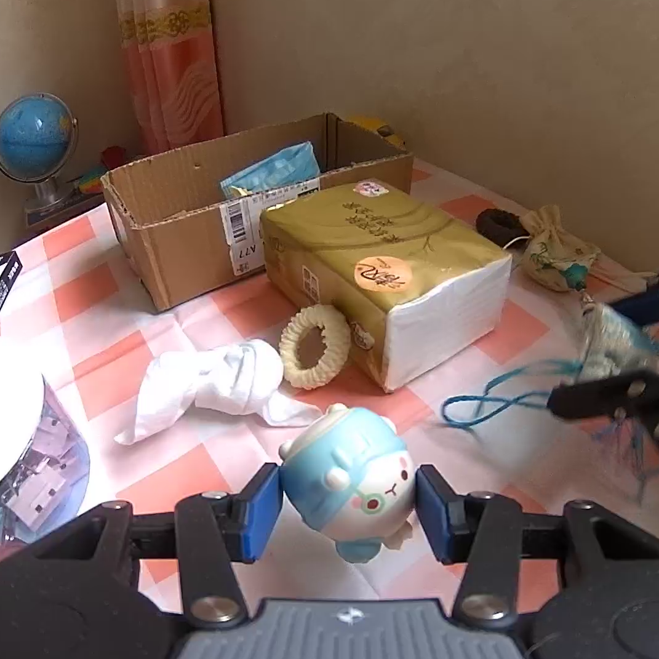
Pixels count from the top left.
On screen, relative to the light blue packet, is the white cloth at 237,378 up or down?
down
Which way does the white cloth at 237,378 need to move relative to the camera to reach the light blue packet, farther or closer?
farther
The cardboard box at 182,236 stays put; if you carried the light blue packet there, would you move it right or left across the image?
left
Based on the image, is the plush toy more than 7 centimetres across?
no
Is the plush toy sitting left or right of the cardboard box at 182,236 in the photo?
right
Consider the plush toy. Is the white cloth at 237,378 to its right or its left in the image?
left
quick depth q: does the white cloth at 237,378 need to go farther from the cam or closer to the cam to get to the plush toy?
closer
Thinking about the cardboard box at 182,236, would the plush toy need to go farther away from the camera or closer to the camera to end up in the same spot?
farther
